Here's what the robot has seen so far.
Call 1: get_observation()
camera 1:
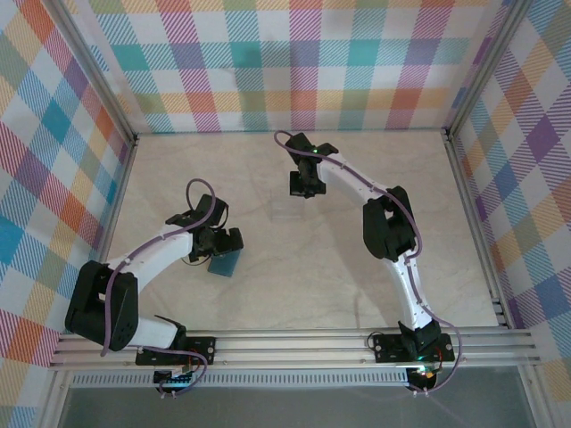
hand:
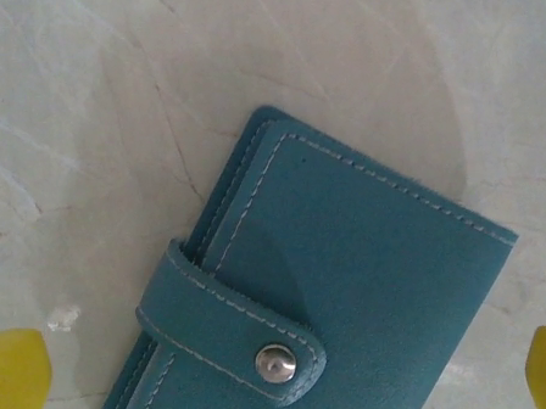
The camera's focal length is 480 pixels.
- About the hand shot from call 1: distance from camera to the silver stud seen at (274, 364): 11.5 cm
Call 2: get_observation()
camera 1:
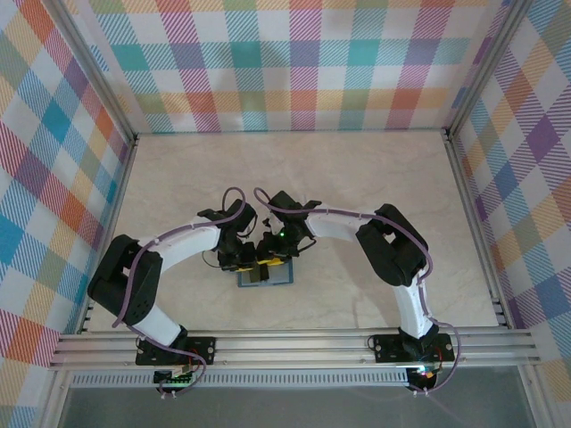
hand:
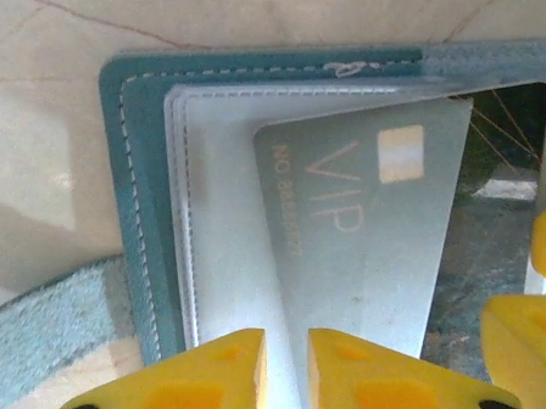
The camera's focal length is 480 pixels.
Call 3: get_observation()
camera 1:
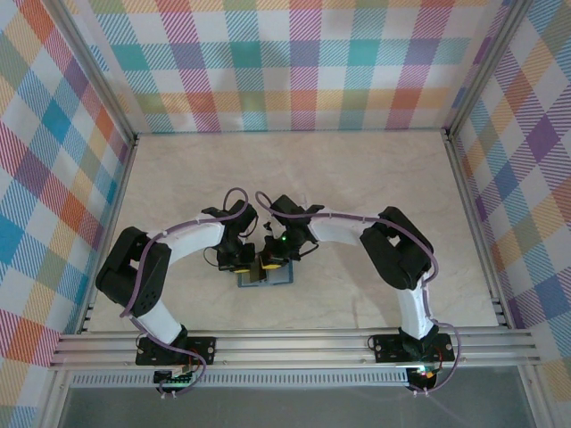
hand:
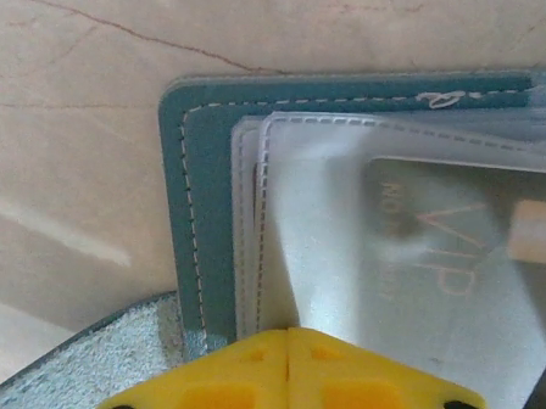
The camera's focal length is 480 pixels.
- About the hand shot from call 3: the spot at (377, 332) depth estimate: 9.3 cm
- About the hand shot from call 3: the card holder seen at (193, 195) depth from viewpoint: 7.7 cm
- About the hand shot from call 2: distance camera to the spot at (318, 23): 8.4 cm
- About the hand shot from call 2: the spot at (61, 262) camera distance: 9.9 cm
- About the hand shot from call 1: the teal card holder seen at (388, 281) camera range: 11.9 cm
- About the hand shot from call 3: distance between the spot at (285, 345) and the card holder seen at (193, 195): 3.0 cm
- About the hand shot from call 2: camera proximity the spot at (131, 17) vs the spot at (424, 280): The spot at (131, 17)
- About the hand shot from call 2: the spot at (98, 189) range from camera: 9.2 cm
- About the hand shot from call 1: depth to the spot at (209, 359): 11.8 cm
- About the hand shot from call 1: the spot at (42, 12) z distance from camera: 11.5 cm
